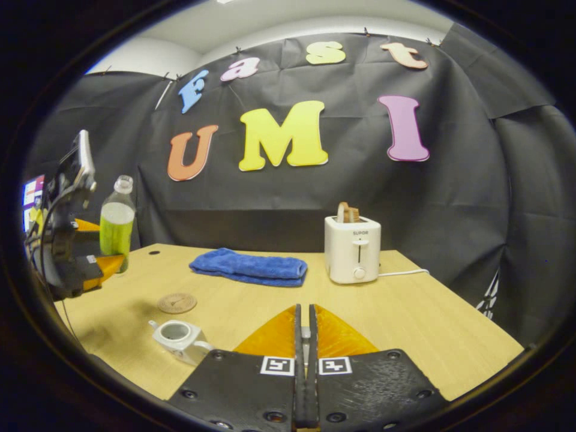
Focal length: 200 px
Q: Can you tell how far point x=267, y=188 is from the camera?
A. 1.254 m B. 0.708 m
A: B
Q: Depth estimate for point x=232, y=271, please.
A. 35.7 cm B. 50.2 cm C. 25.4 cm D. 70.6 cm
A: B
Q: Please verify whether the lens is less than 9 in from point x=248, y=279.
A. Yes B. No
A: B
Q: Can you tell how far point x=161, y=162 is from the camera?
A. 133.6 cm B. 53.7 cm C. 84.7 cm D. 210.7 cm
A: C
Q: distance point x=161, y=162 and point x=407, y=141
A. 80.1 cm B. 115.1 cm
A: B
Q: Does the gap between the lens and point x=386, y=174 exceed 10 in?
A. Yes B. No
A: A
